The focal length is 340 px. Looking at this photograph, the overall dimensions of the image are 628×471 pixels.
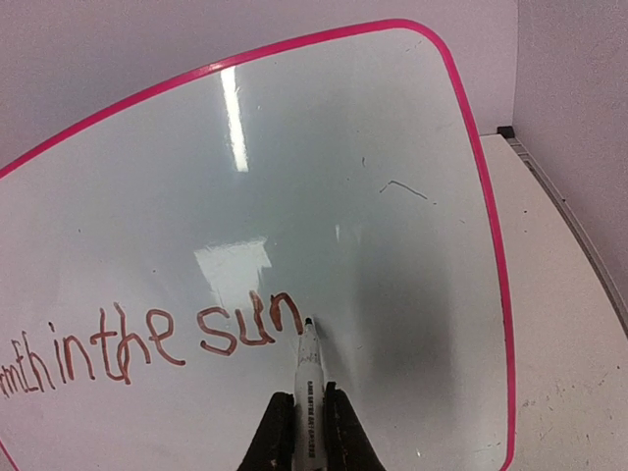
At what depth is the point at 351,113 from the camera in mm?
150

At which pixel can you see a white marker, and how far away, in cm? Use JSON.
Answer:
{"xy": [310, 378], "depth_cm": 9.2}

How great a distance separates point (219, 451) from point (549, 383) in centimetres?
27.3

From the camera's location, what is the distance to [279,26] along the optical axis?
44.3 cm

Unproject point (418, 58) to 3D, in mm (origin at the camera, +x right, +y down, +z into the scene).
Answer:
(56, -89, 146)

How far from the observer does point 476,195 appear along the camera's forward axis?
15.2 cm

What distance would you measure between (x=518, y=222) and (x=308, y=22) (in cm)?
40.4

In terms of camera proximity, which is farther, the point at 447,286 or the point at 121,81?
the point at 121,81

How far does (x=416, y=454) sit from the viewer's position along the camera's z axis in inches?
6.60

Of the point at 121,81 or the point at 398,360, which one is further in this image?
the point at 121,81

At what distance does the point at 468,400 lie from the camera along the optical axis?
163 millimetres

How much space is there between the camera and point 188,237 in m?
0.158

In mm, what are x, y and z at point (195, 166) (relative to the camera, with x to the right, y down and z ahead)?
(-53, -34, 154)

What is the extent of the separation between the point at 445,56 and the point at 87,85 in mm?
629

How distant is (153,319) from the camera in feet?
0.535

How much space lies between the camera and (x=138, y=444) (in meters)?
0.173

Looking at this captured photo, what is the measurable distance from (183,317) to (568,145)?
0.486 m
